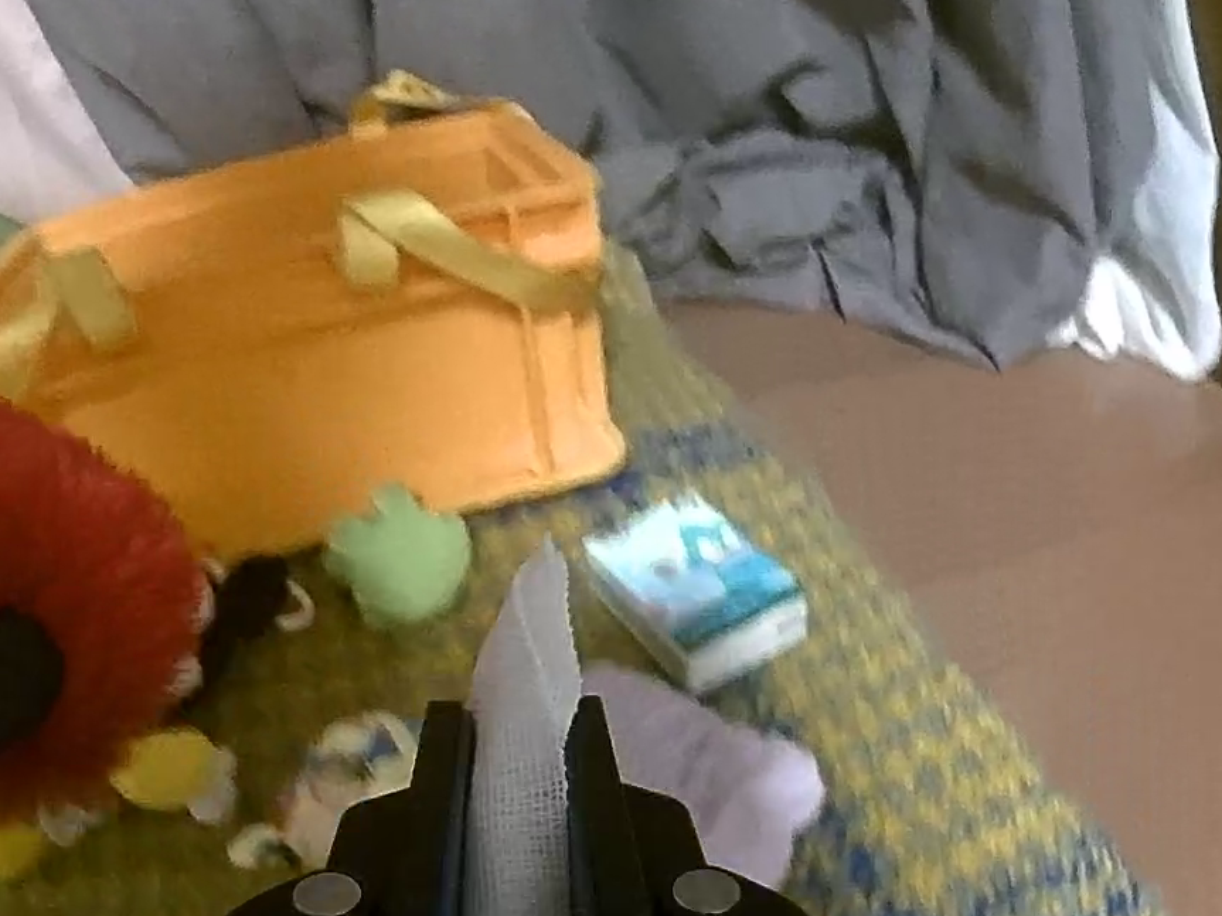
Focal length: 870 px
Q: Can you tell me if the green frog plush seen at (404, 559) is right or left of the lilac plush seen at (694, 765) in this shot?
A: left
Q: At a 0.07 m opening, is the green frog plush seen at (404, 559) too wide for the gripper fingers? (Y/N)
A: N
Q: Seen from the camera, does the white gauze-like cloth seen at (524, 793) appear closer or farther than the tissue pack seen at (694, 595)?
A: closer
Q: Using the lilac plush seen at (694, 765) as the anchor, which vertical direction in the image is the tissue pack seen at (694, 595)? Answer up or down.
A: up
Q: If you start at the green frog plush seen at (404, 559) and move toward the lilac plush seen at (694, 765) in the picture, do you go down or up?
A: down
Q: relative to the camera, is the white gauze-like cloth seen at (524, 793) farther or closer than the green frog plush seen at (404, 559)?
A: closer
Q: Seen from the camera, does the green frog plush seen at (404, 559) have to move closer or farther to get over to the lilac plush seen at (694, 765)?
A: closer
